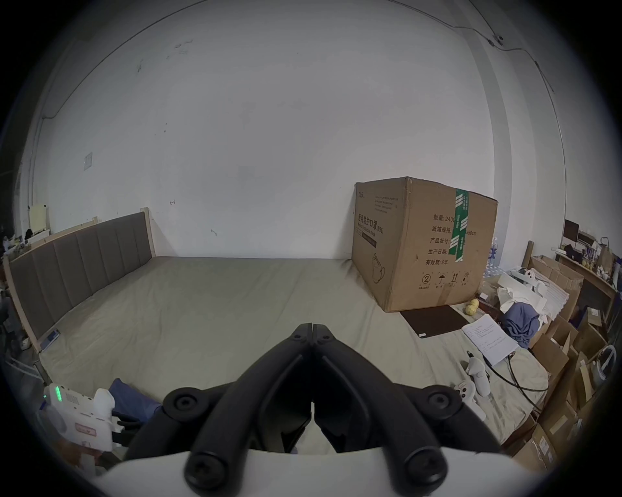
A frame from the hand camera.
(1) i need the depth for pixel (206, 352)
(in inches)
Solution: Depth: 16.1 in.
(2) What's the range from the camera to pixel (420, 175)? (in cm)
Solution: The depth is 107.4 cm.
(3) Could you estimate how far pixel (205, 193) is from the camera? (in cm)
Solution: Maybe 104.3 cm.
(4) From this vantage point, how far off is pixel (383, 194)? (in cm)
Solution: I'd say 68.9 cm.
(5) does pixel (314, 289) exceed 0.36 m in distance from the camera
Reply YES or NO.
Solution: YES
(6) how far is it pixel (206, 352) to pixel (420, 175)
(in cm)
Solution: It's about 148.0 cm.
